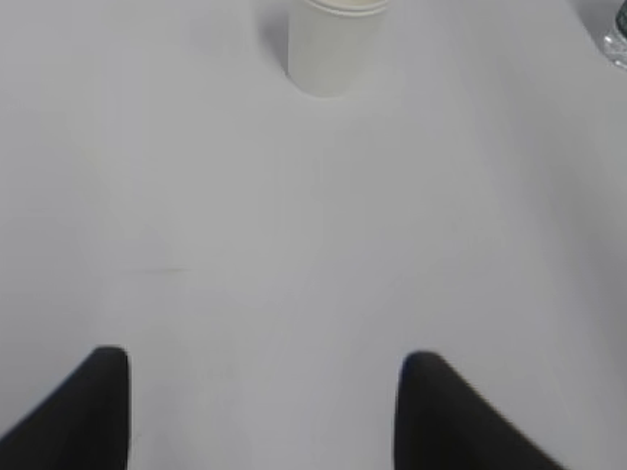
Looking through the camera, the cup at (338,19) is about 44 cm away.
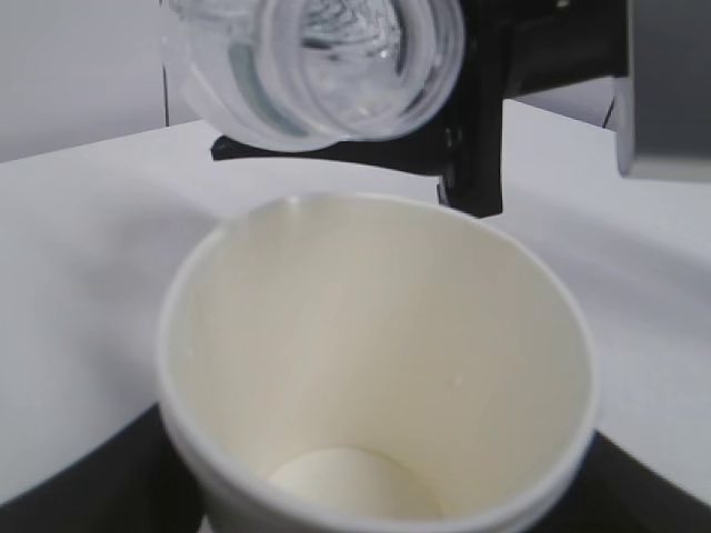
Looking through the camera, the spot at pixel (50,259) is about 27 cm away.
